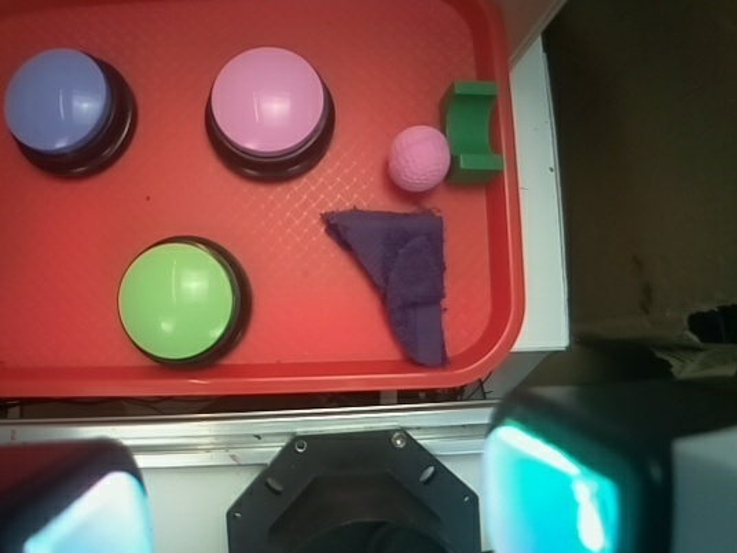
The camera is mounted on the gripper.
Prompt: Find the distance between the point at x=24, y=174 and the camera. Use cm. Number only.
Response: 30.3

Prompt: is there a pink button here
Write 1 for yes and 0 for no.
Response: 1

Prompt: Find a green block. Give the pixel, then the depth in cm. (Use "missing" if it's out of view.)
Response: x=473, y=132, 33.2cm

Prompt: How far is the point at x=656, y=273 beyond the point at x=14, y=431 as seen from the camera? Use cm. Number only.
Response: 6.2

